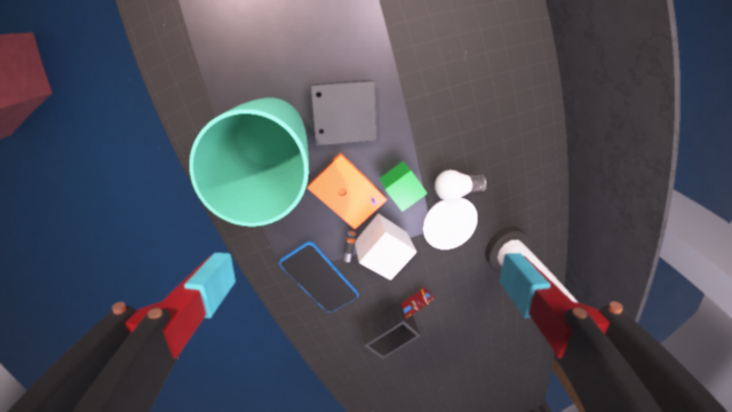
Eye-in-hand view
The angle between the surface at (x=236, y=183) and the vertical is 3 deg.
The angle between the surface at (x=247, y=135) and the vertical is 90 deg.
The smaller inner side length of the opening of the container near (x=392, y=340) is 0.050 m.
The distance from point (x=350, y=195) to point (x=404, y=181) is 0.082 m.
